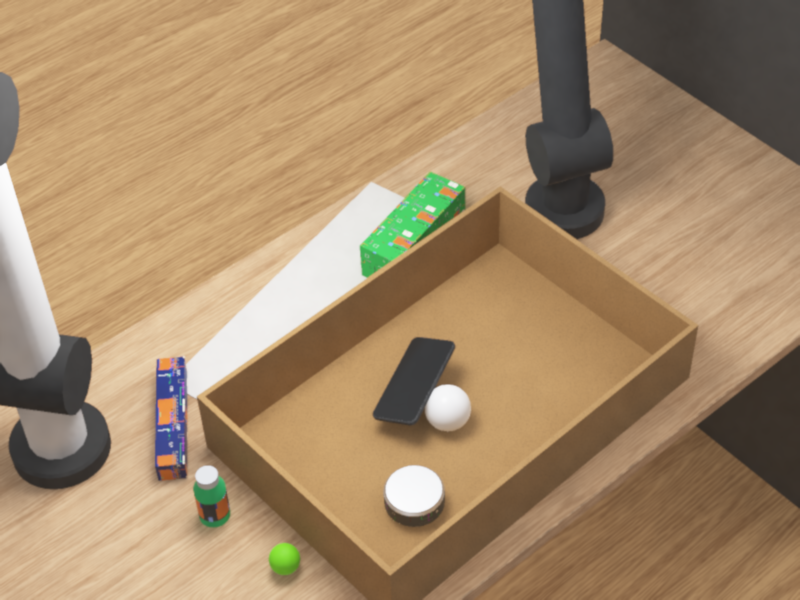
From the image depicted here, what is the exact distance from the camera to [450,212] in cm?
248.1

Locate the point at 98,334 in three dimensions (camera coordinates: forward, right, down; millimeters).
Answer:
(3494, -681, 78)

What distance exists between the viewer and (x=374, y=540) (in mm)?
2130

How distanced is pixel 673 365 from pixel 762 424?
3.009ft

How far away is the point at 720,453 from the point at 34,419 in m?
1.61

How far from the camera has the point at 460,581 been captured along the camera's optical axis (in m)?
2.09

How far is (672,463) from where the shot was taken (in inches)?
126.54

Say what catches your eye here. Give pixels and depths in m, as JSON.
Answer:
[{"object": "box", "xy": [412, 221], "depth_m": 2.440}]

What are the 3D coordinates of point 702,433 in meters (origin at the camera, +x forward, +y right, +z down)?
(3.263, 0.638, 0.281)

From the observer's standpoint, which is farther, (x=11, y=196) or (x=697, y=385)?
(x=697, y=385)

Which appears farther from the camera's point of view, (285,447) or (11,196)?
(285,447)

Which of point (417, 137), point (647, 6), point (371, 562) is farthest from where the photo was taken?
point (417, 137)

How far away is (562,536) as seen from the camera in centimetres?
310.3

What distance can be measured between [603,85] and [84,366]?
1.12 metres

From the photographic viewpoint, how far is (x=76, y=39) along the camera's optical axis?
420.2 centimetres

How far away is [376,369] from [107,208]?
1.62 metres

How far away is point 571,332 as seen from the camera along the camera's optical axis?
2369 mm

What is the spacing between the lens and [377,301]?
233.8cm
